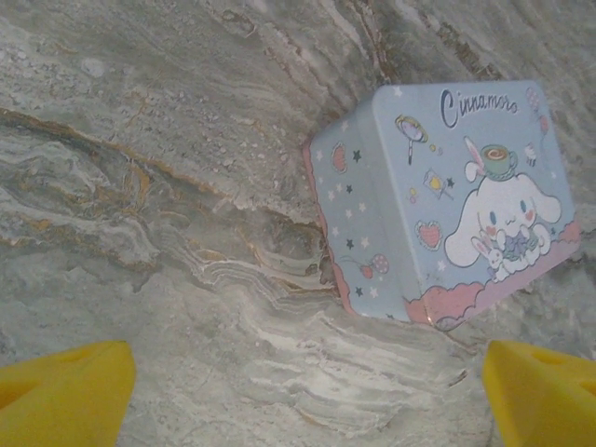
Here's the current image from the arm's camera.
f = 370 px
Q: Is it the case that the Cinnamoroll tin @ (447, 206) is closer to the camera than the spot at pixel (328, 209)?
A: yes
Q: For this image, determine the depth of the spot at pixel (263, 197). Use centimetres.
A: 22.4 centimetres
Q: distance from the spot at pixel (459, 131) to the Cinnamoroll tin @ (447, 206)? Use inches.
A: 1.8 inches
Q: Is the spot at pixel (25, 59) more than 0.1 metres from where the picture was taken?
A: yes
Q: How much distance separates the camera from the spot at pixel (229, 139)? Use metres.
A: 0.219 metres
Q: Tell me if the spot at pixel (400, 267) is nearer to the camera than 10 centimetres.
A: no
